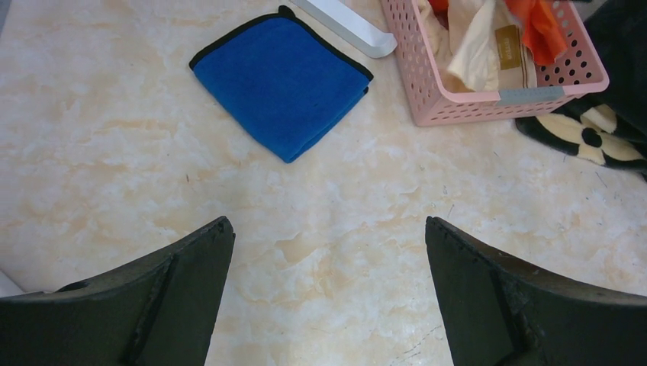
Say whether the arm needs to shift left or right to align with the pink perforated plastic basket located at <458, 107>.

Right.

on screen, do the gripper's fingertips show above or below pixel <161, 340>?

Above.

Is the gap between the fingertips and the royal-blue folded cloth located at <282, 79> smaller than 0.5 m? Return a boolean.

True

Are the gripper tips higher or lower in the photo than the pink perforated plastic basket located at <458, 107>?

Lower.

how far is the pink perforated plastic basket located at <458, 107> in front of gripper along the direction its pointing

0.208 m.

